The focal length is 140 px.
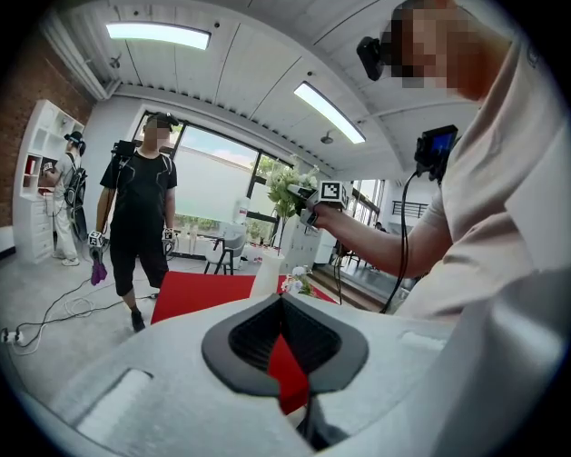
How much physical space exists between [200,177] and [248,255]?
1.895 metres

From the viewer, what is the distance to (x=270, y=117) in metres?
2.099

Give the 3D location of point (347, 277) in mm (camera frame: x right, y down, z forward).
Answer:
(1497, 1192, 3081)

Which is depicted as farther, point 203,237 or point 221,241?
point 203,237

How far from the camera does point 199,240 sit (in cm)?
235.1

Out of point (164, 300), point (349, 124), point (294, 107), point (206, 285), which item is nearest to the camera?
point (164, 300)

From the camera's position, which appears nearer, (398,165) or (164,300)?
(164,300)

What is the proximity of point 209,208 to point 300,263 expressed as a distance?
2.411 m

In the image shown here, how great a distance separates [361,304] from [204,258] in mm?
3079

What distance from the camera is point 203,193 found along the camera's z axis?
8.353 feet

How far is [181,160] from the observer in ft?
7.009

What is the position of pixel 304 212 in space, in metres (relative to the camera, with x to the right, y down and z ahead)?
(0.060, -0.051, 0.425)

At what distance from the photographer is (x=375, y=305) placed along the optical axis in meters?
2.072

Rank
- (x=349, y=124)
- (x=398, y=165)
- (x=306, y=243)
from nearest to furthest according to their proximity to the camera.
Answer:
1. (x=349, y=124)
2. (x=398, y=165)
3. (x=306, y=243)

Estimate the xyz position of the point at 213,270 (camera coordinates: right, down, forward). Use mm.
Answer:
(-1269, 748, 2218)

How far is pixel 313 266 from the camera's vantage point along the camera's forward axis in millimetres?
3583

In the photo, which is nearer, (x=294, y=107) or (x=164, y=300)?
(x=164, y=300)

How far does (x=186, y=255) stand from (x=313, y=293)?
263.6 centimetres

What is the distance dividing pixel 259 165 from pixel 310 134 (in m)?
1.328

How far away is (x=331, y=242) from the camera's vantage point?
352.3cm

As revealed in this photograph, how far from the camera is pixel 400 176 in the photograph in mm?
2250

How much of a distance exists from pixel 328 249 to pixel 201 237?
9.954 feet

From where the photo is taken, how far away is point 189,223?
2571mm
